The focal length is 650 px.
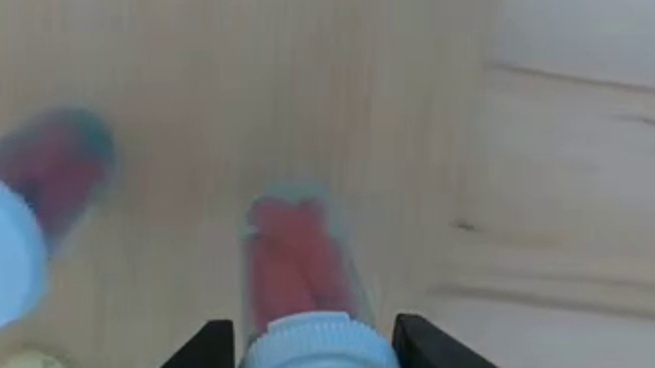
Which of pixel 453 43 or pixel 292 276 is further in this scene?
pixel 453 43

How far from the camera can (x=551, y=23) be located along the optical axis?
0.20 metres

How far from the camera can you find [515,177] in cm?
20.8

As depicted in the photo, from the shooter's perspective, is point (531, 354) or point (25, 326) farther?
point (531, 354)

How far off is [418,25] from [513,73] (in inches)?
2.42

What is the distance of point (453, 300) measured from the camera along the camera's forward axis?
219mm

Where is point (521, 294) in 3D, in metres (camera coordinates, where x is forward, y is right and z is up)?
(0.220, 0.062, -0.037)

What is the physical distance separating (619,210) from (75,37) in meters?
0.17

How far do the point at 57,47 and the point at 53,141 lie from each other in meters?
0.03

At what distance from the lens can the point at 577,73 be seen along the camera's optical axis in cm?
20.0

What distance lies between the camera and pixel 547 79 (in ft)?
0.66

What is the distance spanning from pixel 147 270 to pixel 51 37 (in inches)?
2.35

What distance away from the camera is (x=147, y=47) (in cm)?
14.5

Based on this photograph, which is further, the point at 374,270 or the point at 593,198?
the point at 593,198

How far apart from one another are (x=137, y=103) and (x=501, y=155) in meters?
0.11

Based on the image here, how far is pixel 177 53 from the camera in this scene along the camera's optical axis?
145 mm

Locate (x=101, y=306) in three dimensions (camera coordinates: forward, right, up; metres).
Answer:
(0.160, -0.059, -0.032)

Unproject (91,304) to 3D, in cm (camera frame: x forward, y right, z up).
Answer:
(16.0, -6.1, -3.1)

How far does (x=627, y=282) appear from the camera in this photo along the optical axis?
0.22 meters

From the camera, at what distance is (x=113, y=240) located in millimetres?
155

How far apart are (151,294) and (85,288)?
1.7 cm

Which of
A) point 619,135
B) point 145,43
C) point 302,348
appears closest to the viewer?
point 302,348

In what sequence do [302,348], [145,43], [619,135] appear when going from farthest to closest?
[619,135] → [145,43] → [302,348]
